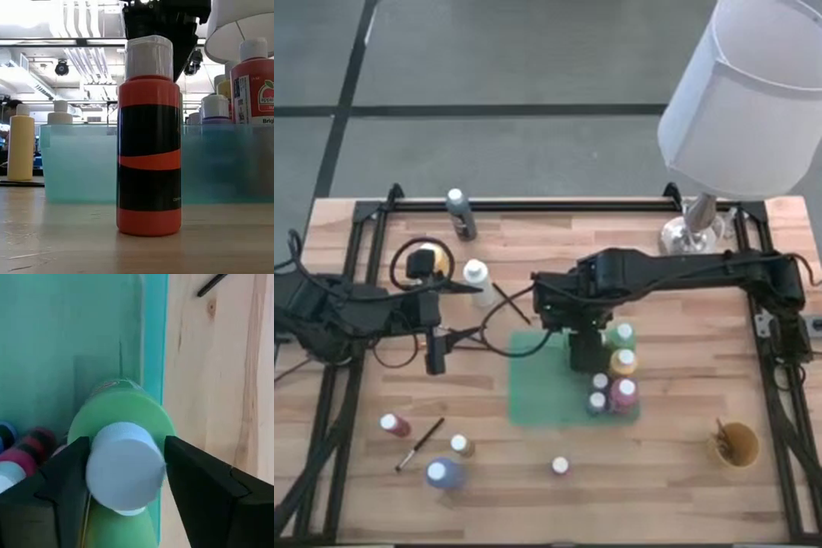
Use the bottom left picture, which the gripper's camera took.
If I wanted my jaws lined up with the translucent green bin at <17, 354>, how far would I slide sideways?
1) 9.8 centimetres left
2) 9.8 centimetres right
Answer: 1
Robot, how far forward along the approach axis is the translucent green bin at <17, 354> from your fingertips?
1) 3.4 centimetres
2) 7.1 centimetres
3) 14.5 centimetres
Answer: 3
